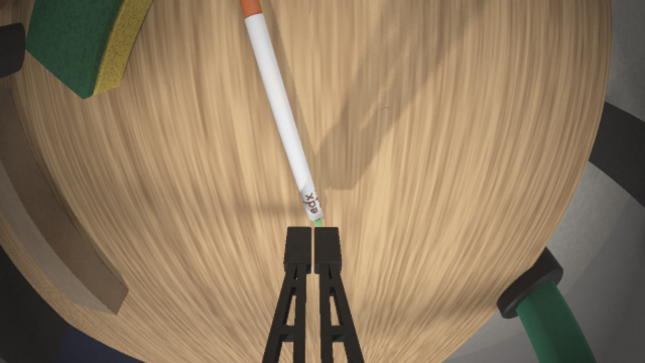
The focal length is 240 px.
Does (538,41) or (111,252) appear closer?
(538,41)

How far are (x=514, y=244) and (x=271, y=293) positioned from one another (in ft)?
0.635

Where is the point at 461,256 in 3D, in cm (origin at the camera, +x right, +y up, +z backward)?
(9.8, -5.3, -14.5)

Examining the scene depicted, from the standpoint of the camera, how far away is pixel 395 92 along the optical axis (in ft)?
0.295

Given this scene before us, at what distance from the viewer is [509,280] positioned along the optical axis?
175 mm

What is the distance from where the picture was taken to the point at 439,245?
5.40 inches

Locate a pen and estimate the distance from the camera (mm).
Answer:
[280, 106], 86 mm

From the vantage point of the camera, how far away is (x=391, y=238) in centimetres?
13.2

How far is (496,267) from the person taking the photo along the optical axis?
0.158 m

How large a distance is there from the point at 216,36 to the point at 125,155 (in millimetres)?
82

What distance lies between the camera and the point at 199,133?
9.7 cm

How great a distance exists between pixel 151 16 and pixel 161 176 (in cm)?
8.0

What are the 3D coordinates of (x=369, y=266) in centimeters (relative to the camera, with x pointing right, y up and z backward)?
(3.0, -5.4, -14.4)

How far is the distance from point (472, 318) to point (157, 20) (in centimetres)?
36.2

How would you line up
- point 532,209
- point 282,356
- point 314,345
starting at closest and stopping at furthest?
1. point 532,209
2. point 314,345
3. point 282,356

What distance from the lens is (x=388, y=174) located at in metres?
0.110

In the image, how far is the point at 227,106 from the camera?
3.60 inches

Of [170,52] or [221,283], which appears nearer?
[170,52]
